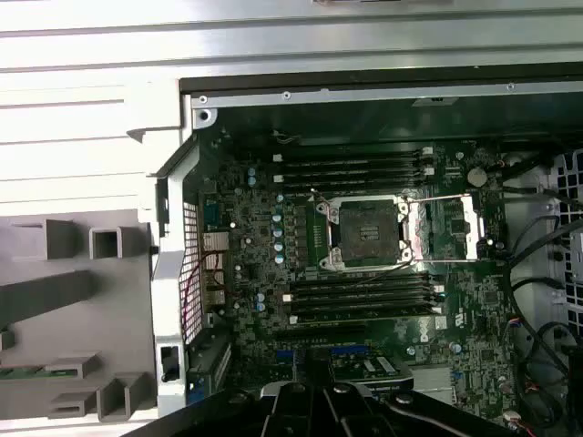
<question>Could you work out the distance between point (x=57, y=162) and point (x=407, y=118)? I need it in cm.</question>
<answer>about 35.2cm</answer>
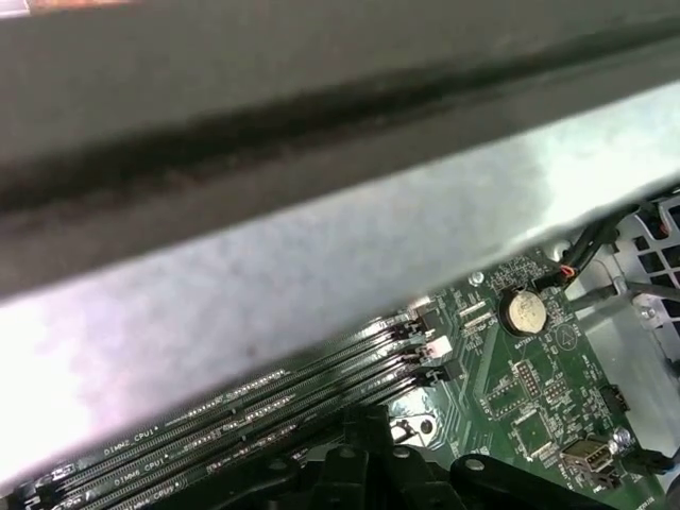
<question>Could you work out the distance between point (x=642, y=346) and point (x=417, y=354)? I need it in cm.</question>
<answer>about 14.8cm</answer>
